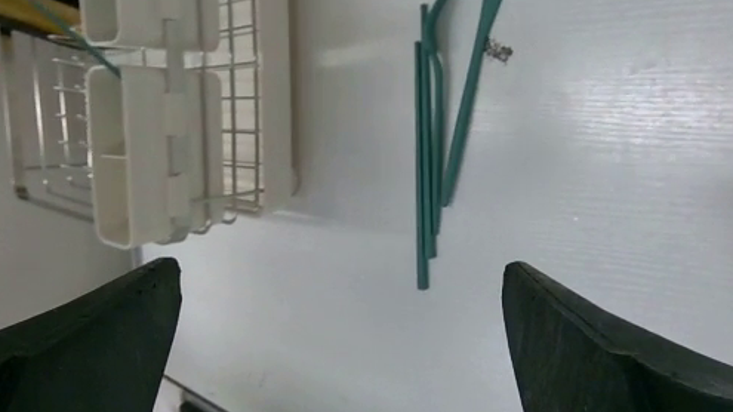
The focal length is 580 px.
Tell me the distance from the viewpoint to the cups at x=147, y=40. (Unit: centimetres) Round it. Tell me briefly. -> 40 centimeters, roughly.
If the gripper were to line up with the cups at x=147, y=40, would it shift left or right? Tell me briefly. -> The cups at x=147, y=40? left.
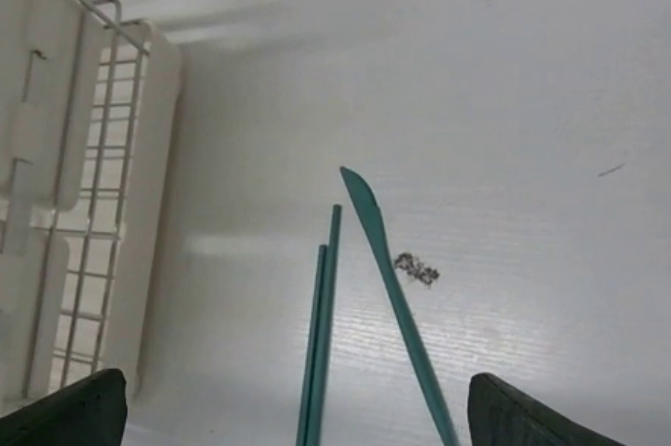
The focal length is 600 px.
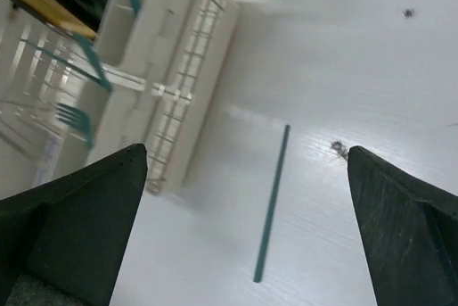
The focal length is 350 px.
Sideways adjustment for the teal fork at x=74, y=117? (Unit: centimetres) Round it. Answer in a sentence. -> That's 16 centimeters to the left.
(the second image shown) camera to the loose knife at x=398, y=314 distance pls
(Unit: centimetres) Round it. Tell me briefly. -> 35 centimeters or so.
